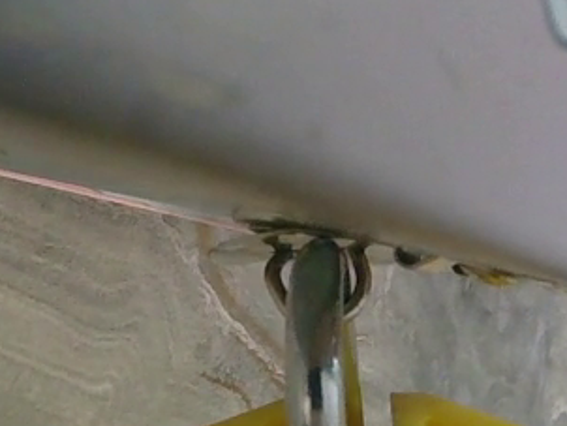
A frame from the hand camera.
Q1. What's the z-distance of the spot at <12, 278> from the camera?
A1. ~101 mm.

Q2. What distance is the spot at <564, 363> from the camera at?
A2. ~327 mm.

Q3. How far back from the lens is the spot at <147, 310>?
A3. ~121 mm.

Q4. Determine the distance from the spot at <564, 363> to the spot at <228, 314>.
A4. ~238 mm.

